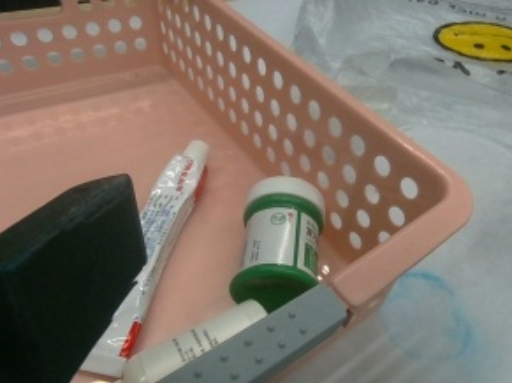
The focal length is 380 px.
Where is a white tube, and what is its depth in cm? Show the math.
Pixel: (176, 188)
Opposite edges: (98, 371), (197, 140)
Apparent size = √((197 − 98)² + (371 − 140)²) = 251 px
Real size ≈ 13.0 cm
Depth = focal length × real size / apparent size = 380 × 13.0 / 251 = 19.7 cm
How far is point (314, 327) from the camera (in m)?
0.090
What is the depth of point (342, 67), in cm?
33.9
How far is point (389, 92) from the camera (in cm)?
32.6
